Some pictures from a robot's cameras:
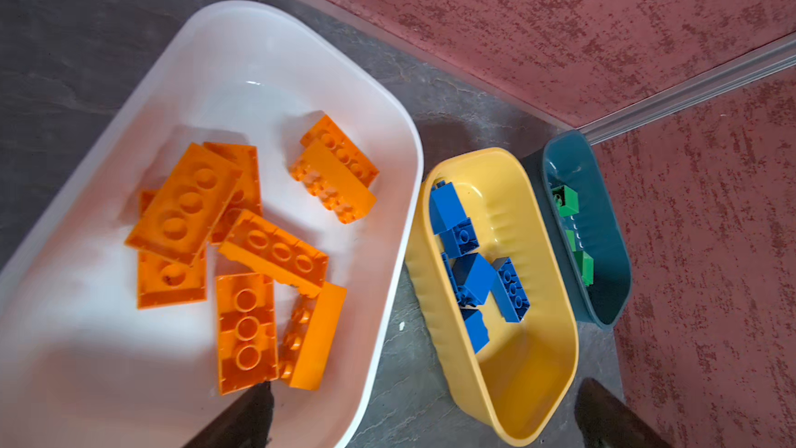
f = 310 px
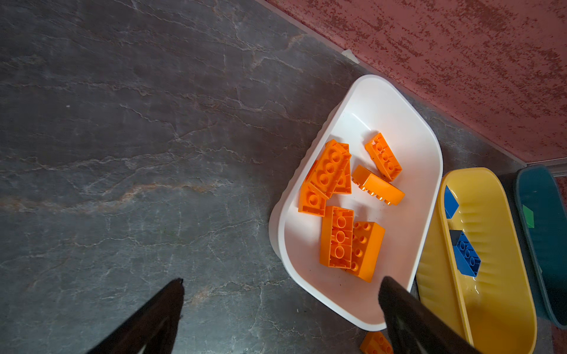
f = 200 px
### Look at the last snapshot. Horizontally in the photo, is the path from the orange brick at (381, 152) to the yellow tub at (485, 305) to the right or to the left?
right

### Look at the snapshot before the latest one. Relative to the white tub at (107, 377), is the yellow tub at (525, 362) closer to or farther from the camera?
farther

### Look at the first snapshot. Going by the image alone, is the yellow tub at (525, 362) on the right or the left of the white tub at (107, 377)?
right

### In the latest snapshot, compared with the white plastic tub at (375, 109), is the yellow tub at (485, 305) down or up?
down

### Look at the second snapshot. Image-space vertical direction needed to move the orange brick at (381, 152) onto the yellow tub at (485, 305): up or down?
down

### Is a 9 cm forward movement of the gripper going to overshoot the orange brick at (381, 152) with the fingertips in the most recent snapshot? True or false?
False

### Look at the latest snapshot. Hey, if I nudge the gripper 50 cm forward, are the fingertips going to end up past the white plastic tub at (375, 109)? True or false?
True

